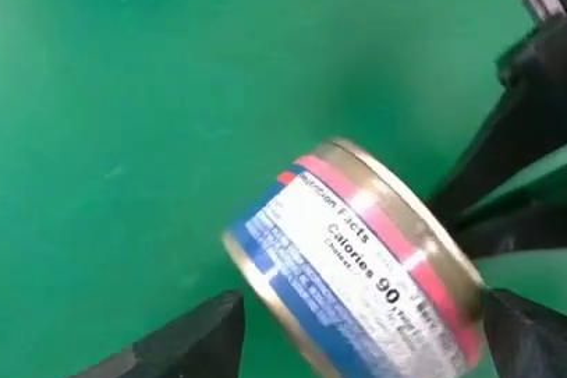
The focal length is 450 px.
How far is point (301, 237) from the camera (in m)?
0.11
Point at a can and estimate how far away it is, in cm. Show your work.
Pixel: (355, 301)
Opposite edges: (292, 338), (436, 222)
Size in the image = √((436 - 292)² + (338 - 222)²) = 185 px
Actual size ≈ 4.3 cm
Depth = focal length × actual size / size in the image = 450 × 4.3 / 185 = 10.5 cm
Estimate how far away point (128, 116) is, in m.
0.18
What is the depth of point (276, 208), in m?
0.11
